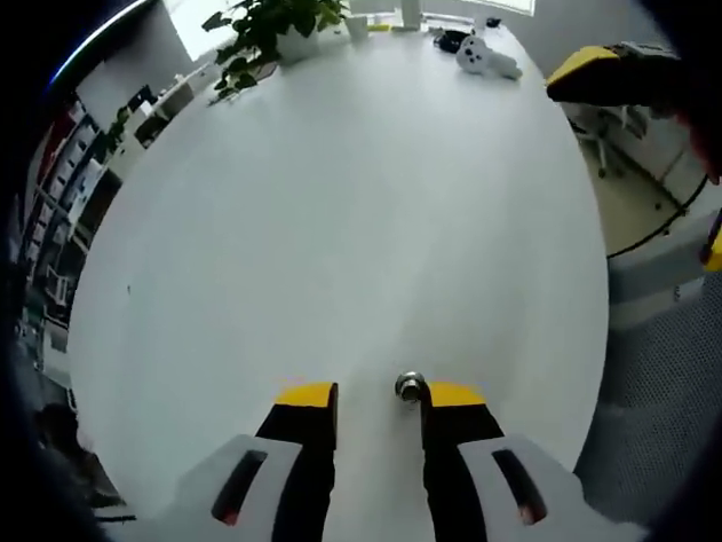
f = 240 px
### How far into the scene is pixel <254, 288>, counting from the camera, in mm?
205 millimeters

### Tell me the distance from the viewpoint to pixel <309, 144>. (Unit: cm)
27.0 centimeters

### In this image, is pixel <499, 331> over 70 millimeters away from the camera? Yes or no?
Yes

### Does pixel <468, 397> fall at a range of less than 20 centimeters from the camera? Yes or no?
Yes

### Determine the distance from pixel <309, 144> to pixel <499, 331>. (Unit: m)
0.287 meters

